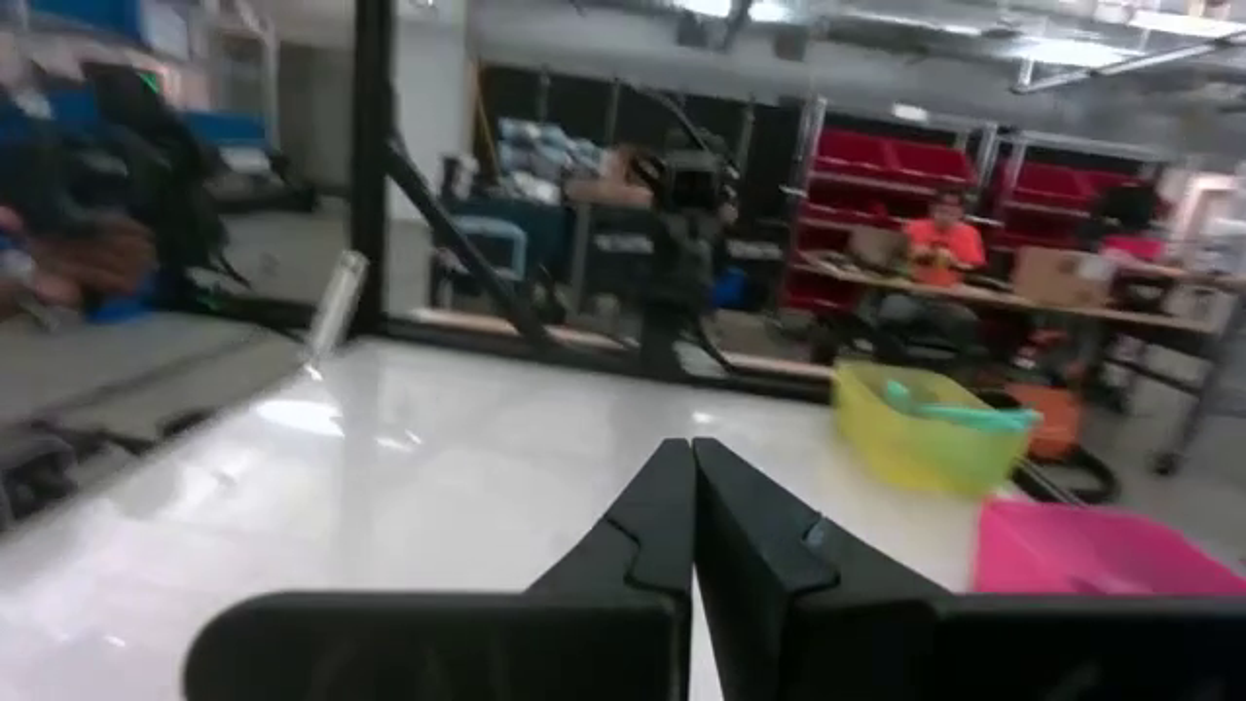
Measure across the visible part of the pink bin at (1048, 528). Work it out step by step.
True span ~ 13.0 cm
Edges: (978, 546), (1198, 550)
Apparent span = sqrt((1198 - 978)**2 + (550 - 546)**2) = 220 px
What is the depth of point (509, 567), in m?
0.384
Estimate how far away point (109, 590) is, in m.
0.317
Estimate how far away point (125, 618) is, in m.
0.302
